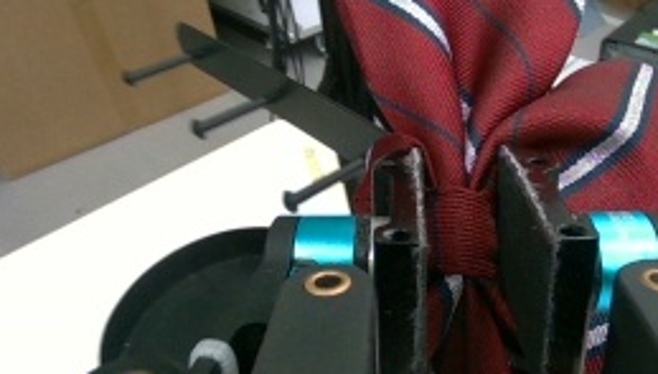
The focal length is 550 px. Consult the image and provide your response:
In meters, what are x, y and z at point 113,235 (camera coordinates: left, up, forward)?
(0.180, -0.041, 0.496)

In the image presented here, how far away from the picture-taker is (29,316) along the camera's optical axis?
1.392ft

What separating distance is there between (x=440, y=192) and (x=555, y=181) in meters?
0.023

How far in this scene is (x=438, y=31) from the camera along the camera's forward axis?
0.347 feet

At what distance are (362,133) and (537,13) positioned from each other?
0.373ft

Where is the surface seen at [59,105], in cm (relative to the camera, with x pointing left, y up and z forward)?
(78.3, 24.1, 173.7)

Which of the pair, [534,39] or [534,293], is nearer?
[534,293]

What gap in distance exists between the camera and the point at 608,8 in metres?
2.320

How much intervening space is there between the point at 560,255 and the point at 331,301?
3.1cm

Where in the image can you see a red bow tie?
(476, 62)

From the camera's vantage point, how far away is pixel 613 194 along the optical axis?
93 millimetres

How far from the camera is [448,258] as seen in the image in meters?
0.100

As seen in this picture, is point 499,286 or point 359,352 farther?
point 499,286

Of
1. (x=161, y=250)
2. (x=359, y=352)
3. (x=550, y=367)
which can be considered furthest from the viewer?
(x=161, y=250)

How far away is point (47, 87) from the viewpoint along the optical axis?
169.2 centimetres

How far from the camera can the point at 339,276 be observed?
69 millimetres

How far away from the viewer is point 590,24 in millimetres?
2261

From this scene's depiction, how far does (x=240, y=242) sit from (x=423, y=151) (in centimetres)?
33.5
